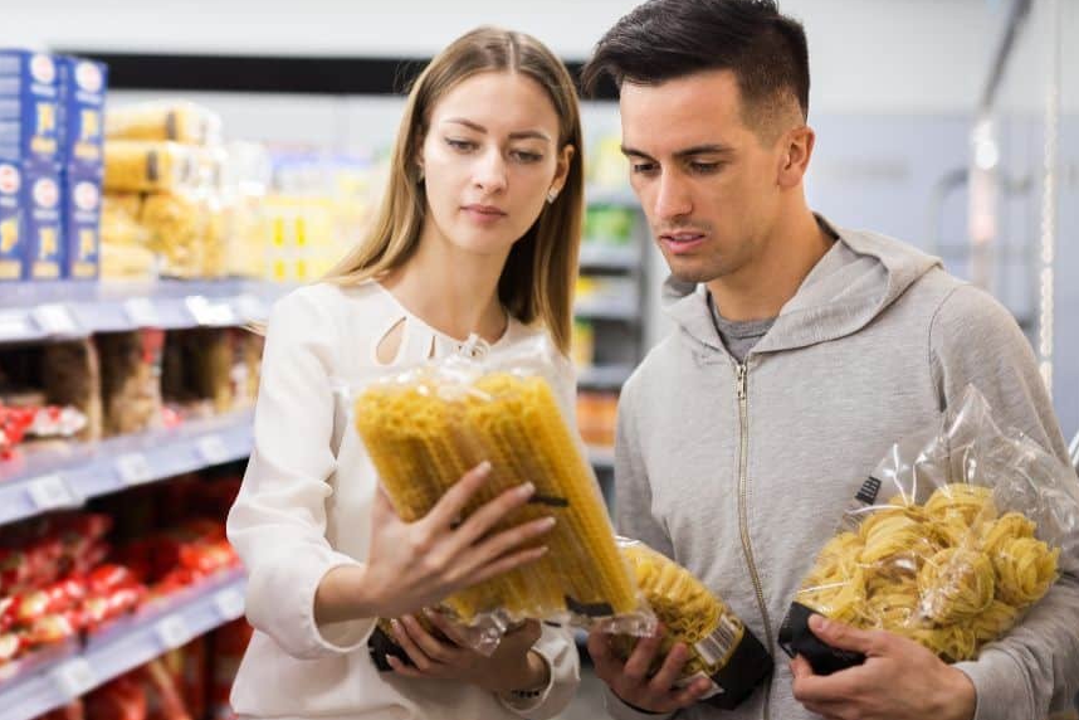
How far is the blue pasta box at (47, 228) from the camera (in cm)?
333.4
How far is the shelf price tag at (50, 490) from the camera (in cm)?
309.2
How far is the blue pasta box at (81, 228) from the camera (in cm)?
346.9
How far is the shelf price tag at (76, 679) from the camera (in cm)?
329.7
